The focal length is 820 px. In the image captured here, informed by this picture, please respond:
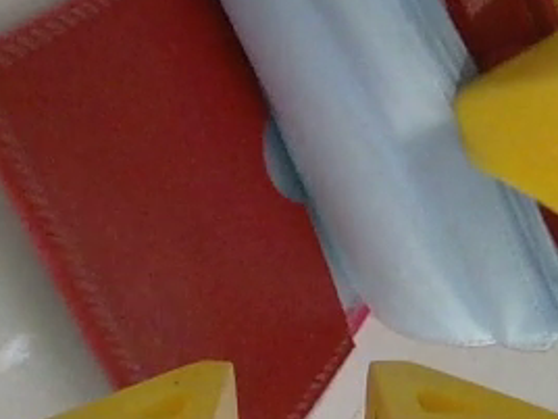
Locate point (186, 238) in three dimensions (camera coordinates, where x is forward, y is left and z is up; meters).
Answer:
(0.170, 0.019, -0.006)

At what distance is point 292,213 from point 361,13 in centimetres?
5.8

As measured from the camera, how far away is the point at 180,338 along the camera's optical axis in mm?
172

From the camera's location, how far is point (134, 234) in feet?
0.534

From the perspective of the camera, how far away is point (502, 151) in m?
0.141

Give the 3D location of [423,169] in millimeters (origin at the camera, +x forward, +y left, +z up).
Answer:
(153, -27, 8)

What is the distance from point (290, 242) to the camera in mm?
187

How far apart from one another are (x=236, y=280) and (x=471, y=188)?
0.055 metres

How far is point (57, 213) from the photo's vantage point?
15.3cm

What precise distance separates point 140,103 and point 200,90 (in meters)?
0.014

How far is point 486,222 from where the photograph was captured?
0.155 m

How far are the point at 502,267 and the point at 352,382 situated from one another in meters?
0.075

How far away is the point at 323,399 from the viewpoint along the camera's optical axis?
0.709 feet

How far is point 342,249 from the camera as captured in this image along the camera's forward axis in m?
0.181

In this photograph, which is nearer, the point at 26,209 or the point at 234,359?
the point at 26,209

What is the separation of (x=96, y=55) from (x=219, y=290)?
0.056 meters

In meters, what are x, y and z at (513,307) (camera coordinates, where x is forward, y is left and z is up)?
(0.161, -0.045, -0.018)

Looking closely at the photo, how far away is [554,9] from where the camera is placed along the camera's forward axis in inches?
5.33

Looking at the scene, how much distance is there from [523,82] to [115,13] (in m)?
0.077
